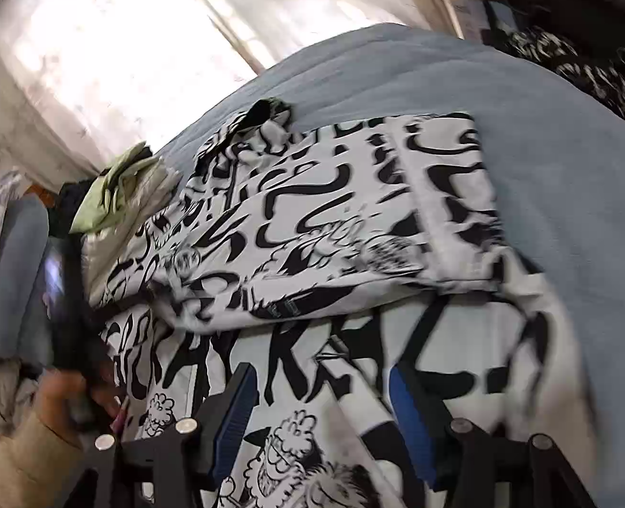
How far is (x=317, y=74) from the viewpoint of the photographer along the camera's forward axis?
0.62 meters

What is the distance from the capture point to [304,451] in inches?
5.70

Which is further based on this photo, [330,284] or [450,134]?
[450,134]

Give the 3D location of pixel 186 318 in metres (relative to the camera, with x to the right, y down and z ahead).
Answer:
(-0.126, 0.061, 0.267)

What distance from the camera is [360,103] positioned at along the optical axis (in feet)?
1.35

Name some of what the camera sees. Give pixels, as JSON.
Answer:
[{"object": "cream sleeve", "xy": [11, 480]}, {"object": "bright curtained window", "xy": [131, 45]}]

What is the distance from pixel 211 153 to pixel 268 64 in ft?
2.74

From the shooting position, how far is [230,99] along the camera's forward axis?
39.36 inches

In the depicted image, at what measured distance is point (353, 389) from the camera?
0.16 metres

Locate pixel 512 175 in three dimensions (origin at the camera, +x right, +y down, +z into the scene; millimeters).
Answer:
(163, -71, 196)

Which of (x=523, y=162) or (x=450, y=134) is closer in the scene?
(x=523, y=162)

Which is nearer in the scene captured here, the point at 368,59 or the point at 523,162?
the point at 523,162

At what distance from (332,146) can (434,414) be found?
33.8 cm

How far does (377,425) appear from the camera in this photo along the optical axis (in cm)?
13.3

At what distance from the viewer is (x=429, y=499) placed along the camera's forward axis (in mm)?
90

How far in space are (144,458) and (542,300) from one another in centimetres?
18.9

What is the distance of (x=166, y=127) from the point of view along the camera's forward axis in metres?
1.19

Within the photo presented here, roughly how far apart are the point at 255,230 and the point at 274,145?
0.633 feet
